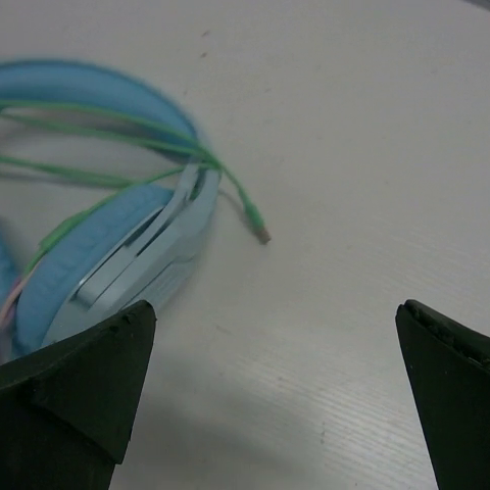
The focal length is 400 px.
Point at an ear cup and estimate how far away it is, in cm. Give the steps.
Pixel: (93, 239)
Edges: (16, 330), (145, 185)
Span in the image = sqrt((145 - 16)^2 + (330 - 185)^2) = 194 px
Actual span ≈ 9.5 cm
Distance = focal length * actual span / span in the image = 400 * 9.5 / 194 = 19.6 cm
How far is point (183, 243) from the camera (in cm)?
22.3
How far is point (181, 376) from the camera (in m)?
0.26
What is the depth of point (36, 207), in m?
0.30
